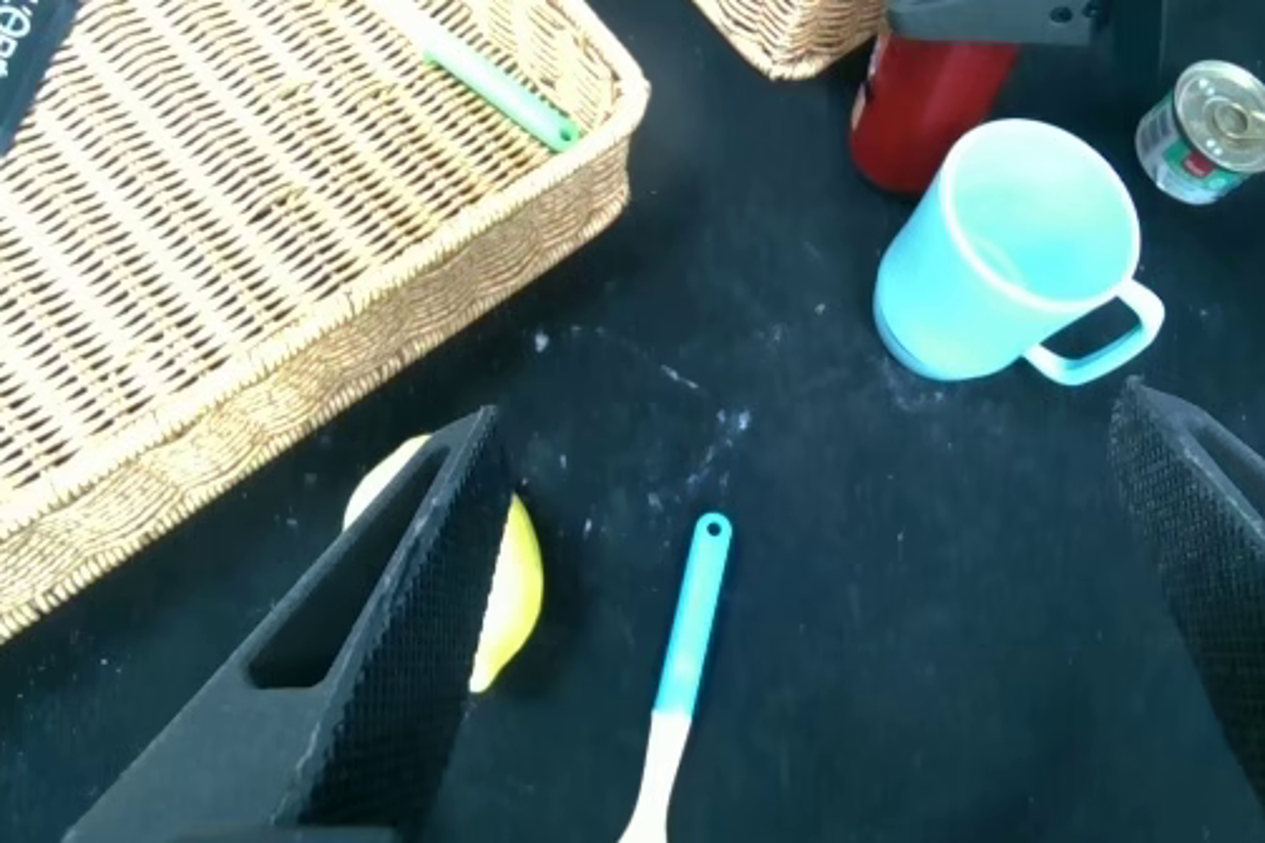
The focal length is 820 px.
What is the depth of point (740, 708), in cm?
31.7
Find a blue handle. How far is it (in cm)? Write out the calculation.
Location: (712, 537)
Endpoints: (673, 712), (717, 513)
Span in pixels = √((717 - 673)² + (712 - 513)²) = 204 px
Real span ≈ 7.6 cm
Distance = focal length × real span / span in pixels = 820 × 7.6 / 204 = 30.5 cm
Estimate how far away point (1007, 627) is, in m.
0.349
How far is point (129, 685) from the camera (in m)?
0.276
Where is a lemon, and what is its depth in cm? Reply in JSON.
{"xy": [516, 580], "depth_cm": 26.8}
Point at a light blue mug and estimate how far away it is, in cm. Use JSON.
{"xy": [1014, 252], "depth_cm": 34.8}
